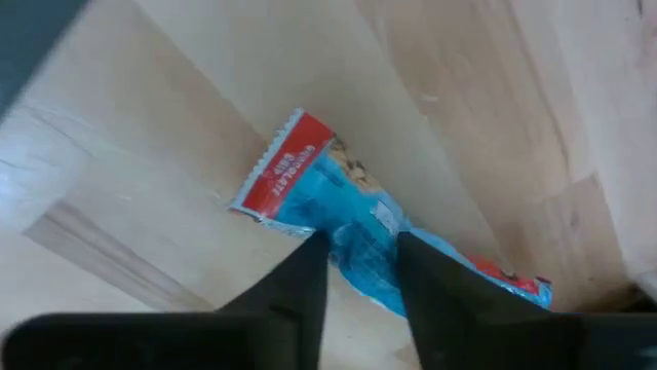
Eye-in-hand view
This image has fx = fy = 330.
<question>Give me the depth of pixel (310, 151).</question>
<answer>Approx. 10.0 cm.</answer>
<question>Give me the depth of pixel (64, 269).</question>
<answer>Approx. 12.8 cm.</answer>
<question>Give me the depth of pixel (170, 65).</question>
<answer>Approx. 9.4 cm.</answer>
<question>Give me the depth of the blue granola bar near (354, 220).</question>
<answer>Approx. 10.2 cm.</answer>
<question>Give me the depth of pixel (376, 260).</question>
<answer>Approx. 10.4 cm.</answer>
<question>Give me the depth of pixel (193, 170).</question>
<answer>Approx. 11.1 cm.</answer>
